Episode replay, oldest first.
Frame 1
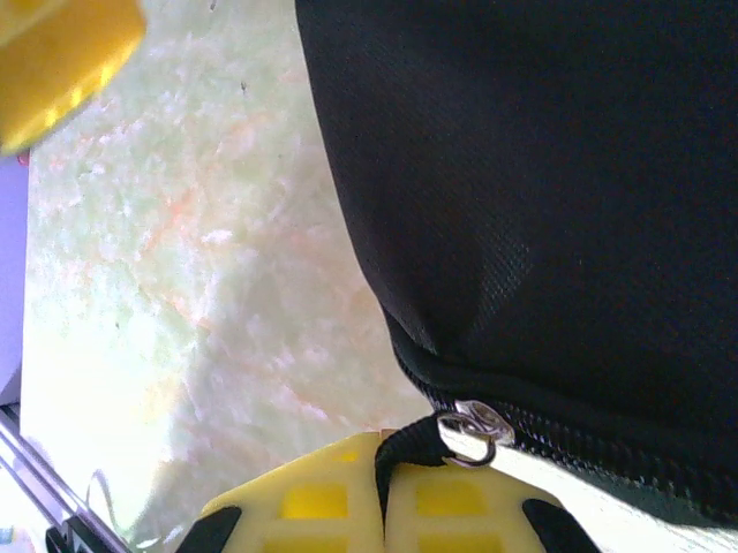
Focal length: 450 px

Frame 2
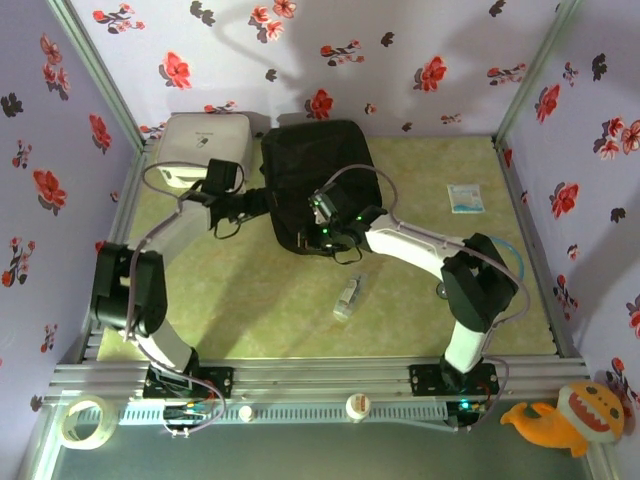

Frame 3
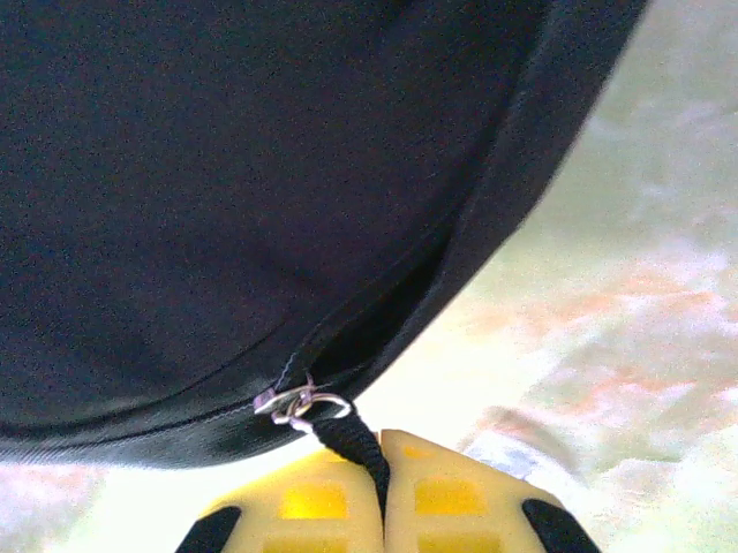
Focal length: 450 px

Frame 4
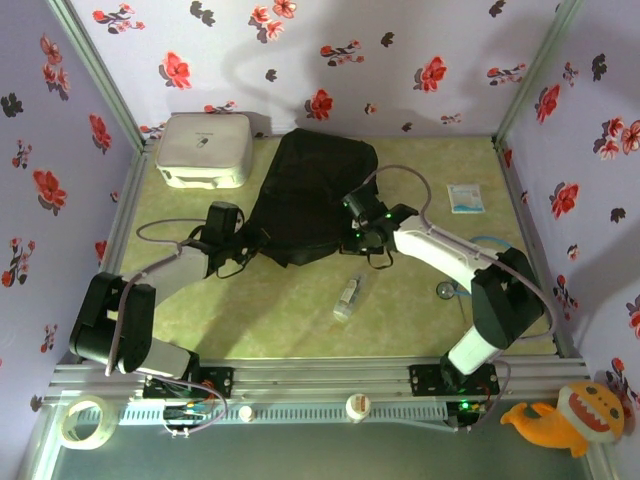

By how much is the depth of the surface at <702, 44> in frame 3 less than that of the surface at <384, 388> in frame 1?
6.9 centimetres
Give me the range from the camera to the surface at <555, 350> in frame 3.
approx. 16.8 centimetres
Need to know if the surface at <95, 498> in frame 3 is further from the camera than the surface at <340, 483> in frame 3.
yes
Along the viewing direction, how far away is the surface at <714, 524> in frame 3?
approx. 15.8 centimetres
